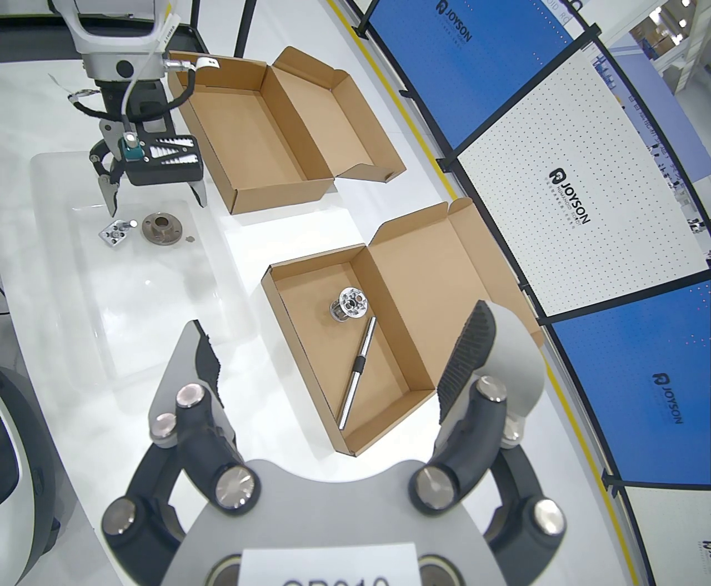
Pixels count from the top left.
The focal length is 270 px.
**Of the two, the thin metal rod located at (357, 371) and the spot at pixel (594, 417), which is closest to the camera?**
thin metal rod located at (357, 371)

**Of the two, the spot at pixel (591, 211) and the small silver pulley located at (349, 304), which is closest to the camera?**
small silver pulley located at (349, 304)

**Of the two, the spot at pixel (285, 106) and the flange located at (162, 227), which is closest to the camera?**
flange located at (162, 227)

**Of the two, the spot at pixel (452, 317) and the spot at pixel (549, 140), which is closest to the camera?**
spot at pixel (452, 317)

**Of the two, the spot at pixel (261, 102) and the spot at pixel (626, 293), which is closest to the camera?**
spot at pixel (261, 102)

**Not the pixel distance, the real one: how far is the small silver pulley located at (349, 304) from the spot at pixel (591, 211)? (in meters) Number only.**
1.767

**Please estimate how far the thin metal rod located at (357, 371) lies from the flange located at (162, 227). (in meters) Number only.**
0.393

